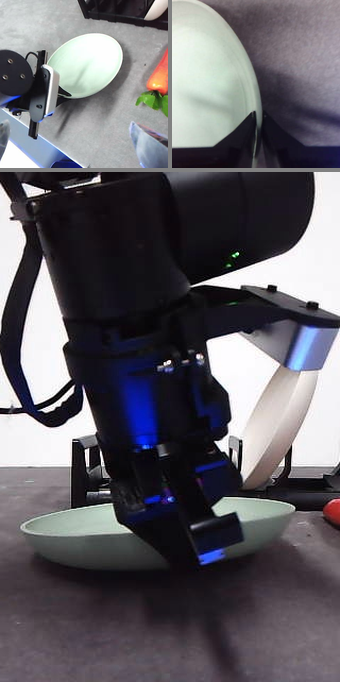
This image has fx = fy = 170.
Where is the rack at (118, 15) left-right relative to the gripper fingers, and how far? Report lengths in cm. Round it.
12 right
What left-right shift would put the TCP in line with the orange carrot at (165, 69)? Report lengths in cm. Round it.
18 right
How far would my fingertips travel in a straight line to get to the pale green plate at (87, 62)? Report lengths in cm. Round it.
34
